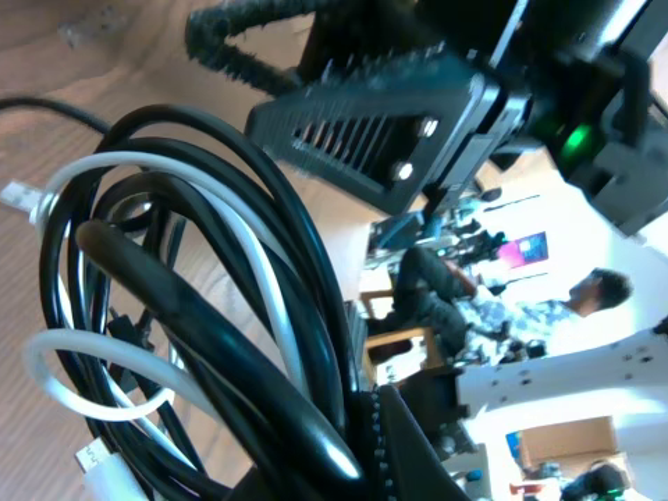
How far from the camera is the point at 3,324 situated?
0.764 feet

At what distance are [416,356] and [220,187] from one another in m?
2.18

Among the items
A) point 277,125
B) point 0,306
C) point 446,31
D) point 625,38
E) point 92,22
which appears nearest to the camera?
point 277,125

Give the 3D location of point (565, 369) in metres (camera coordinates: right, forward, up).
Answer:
(0.221, 0.421, -0.113)

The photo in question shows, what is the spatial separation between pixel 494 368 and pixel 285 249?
1.397 ft

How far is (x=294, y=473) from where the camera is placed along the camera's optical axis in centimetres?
6.3

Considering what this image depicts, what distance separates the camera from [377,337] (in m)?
2.20

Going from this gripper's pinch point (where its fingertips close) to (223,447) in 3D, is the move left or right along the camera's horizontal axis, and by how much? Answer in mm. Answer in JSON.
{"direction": "left", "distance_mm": 91}

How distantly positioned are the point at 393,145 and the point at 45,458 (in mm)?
236

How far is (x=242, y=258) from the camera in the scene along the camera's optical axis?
0.09 m

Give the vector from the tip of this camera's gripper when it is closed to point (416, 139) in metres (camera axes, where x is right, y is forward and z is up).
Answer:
(0.025, 0.051, 0.070)

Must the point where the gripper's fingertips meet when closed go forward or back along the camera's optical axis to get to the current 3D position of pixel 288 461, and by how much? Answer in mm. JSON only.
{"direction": "back", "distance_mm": 30}

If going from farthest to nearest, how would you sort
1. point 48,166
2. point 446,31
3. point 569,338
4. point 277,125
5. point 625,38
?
point 569,338 → point 48,166 → point 625,38 → point 446,31 → point 277,125

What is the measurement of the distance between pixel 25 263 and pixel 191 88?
0.26 metres

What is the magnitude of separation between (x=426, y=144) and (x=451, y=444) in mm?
384

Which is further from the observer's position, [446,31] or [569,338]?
[569,338]

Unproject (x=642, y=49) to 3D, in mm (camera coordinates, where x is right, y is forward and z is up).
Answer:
(151, 214, 99)

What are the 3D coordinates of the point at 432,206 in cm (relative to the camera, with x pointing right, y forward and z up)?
(3.9, 17.7, 1.7)

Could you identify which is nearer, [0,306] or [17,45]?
[0,306]

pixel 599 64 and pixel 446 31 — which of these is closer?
pixel 446 31

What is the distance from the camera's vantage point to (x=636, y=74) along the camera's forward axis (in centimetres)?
21.3

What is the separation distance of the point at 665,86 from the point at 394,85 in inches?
33.87

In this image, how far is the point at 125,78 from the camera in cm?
36.3

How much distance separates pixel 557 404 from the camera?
0.41 m

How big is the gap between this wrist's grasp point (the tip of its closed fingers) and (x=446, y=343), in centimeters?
208.9

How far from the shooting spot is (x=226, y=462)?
1.185 feet

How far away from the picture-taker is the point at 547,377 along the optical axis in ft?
1.39
